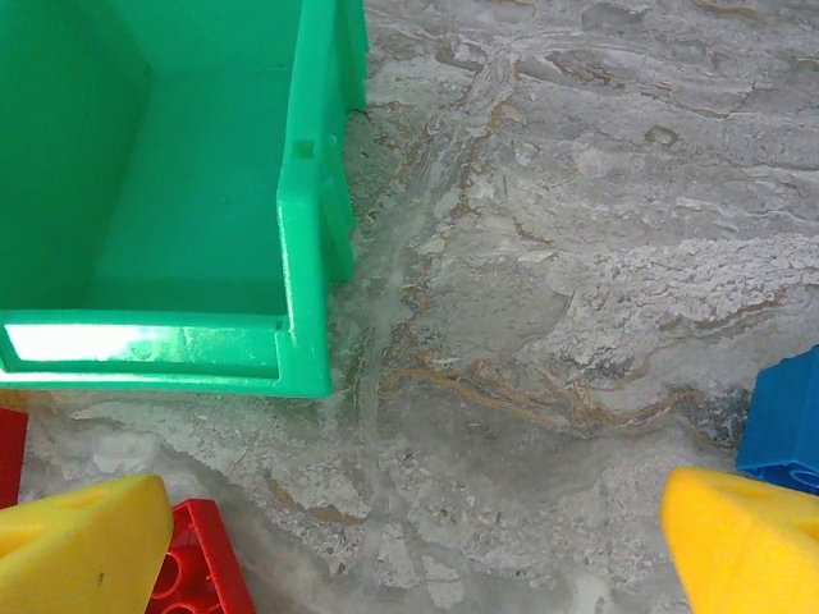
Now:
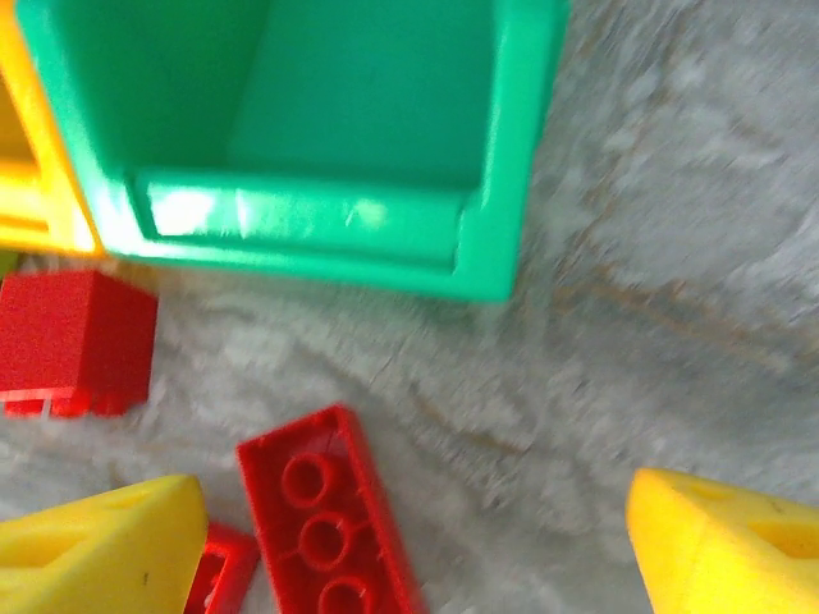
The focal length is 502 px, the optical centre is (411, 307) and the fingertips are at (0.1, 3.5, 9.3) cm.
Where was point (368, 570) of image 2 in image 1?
out of view
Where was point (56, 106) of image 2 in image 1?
out of view
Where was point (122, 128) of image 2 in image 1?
out of view
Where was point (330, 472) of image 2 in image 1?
[185, 563]
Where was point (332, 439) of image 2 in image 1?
[191, 531]
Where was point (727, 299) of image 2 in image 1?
[519, 372]
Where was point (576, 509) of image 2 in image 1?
[407, 565]
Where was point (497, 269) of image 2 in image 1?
[312, 373]
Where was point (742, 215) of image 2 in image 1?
[527, 301]
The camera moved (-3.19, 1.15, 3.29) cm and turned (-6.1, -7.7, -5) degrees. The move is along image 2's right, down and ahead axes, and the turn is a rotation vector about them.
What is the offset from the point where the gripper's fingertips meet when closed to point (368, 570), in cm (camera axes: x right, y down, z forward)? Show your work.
Match in image 1: out of view, so can't triangulate
Estimated depth ≈ 13.0 cm
Right of the camera = (x − centre x) × depth ÷ focal length = (368 − 411) × 13.0 ÷ 502 = -1.1 cm
Down from the camera = (y − centre y) × depth ÷ focal length = (570 − 307) × 13.0 ÷ 502 = 6.8 cm
From the fingertips = (right, down, depth) − fingertips = (-1.1, 6.8, 13.0) − (0.1, 3.5, 9.3) = (-1.2, 3.3, 3.7) cm
Between the fingers? no
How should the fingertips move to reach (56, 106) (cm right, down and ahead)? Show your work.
Match in image 1: out of view, so can't triangulate
Estimated depth ≈ 12.4 cm
Right of the camera = (x − centre x) × depth ÷ focal length = (56 − 411) × 12.4 ÷ 502 = -8.8 cm
Down from the camera = (y − centre y) × depth ÷ focal length = (106 − 307) × 12.4 ÷ 502 = -5.0 cm
From the fingertips = (right, down, depth) − fingertips = (-8.8, -5.0, 12.4) − (0.1, 3.5, 9.3) = (-8.9, -8.5, 3.1) cm
Between the fingers? no
